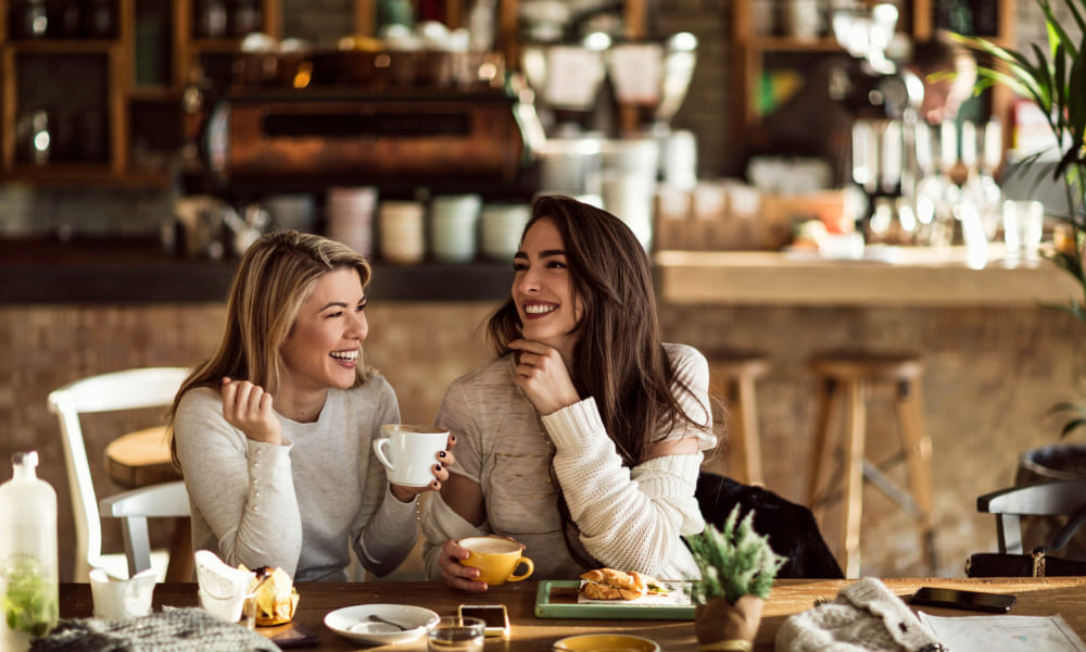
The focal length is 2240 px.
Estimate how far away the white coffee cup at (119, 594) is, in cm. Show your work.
Edge pixels: (89, 582), (157, 582)
True span across the view ≈ 8.9 cm
Span in the image = 157 − 89 = 68 px
Depth = focal length × true span / span in the image = 2240 × 8.9 / 68 = 293.2 cm
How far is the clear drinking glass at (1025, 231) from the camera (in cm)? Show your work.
Edge pixels: (1023, 200), (1023, 262)
True span across the view ≈ 14.7 cm
Span in the image = 262 − 200 = 62 px
Depth = focal length × true span / span in the image = 2240 × 14.7 / 62 = 531.1 cm
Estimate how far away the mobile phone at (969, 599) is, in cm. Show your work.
Edge pixels: (911, 595), (1014, 605)
True span across the view ≈ 14.6 cm
Span in the image = √((1014 − 911)² + (605 − 595)²) = 103 px
Depth = focal length × true span / span in the image = 2240 × 14.6 / 103 = 317.5 cm
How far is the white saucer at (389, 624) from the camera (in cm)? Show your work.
Edge pixels: (323, 621), (439, 621)
True span across the view ≈ 15.8 cm
Span in the image = 439 − 323 = 116 px
Depth = focal length × true span / span in the image = 2240 × 15.8 / 116 = 305.1 cm
